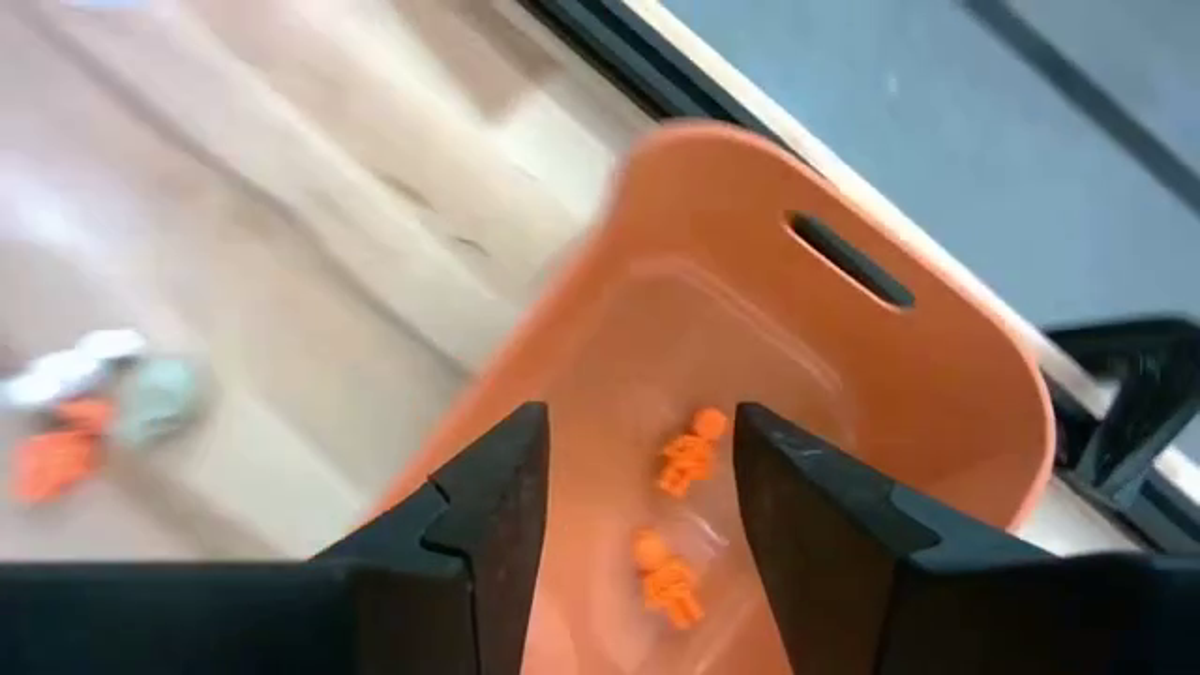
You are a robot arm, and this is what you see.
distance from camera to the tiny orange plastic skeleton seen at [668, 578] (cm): 21.5
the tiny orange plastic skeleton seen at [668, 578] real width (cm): 1.8
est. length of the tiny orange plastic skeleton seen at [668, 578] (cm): 3.3
